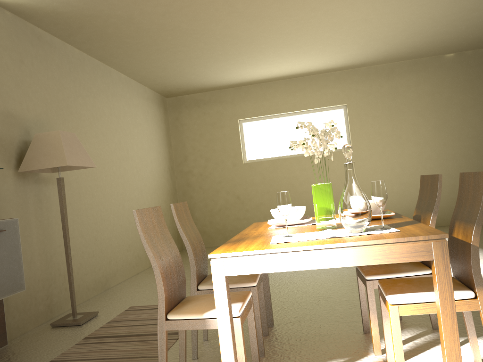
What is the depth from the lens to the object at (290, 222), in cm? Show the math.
Edges: (267, 223), (312, 218)
Physical size across the view ≈ 29.4 cm
Apparent size = sqrt((312 - 267)^2 + (223 - 218)^2) = 45 px
Focal length ≈ 420 px
Depth = focal length * physical size / apparent size = 420 * 29.4 / 45 = 274.4 cm
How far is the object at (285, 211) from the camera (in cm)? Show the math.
Edges: (284, 191), (284, 236)
Physical size across the view ≈ 23.5 cm
Apparent size = 236 - 191 = 45 px
Depth = focal length * physical size / apparent size = 420 * 23.5 / 45 = 219.3 cm
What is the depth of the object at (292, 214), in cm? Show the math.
Edges: (270, 213), (305, 211)
Physical size across the view ≈ 22.8 cm
Apparent size = sqrt((305 - 270)^2 + (213 - 211)^2) = 35 px
Depth = focal length * physical size / apparent size = 420 * 22.8 / 35 = 273.6 cm
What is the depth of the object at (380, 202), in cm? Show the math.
Edges: (376, 180), (383, 229)
Physical size across the view ≈ 23.6 cm
Apparent size = sqrt((383 - 376)^2 + (229 - 180)^2) = 49 px
Depth = focal length * physical size / apparent size = 420 * 23.6 / 49 = 202.3 cm
